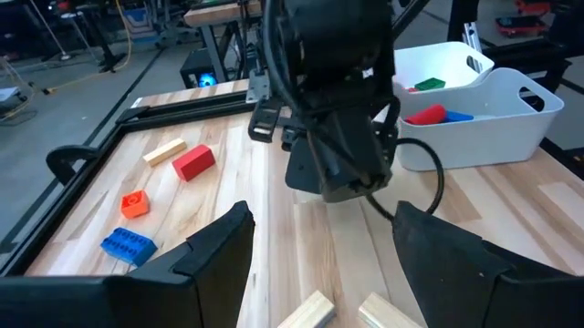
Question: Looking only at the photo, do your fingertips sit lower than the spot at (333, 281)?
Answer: no

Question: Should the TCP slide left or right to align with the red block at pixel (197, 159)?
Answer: left

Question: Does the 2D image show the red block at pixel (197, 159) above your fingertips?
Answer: yes

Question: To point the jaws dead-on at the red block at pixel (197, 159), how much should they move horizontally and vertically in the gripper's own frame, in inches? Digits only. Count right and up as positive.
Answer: (-6.8, -3.9)

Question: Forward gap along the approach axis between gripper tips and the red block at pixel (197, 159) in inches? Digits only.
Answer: 14.4

